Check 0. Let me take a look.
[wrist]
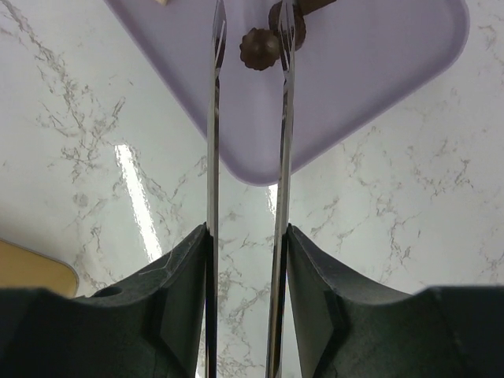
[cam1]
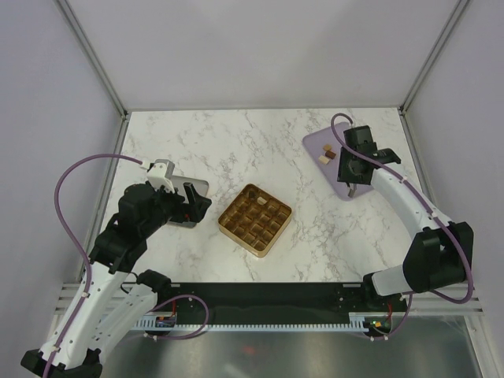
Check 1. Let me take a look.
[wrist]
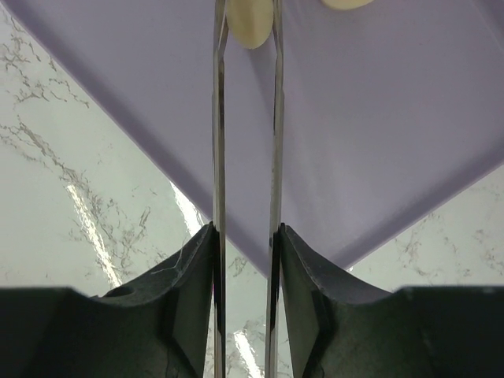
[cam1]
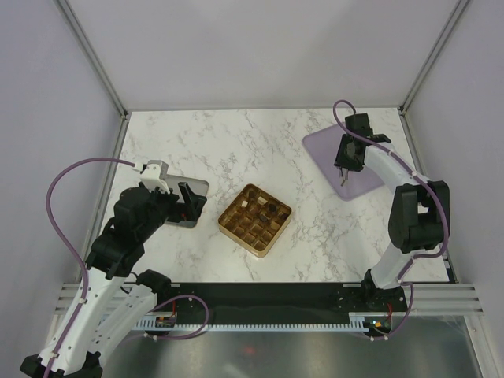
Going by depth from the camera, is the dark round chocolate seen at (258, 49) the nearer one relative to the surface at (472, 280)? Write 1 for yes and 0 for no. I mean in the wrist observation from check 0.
1
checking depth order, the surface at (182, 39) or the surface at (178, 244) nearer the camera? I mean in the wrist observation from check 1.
the surface at (182, 39)
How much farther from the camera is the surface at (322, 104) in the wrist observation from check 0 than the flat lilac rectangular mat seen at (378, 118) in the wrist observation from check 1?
5.2 centimeters
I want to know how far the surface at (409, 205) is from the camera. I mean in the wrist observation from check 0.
28.6 centimeters
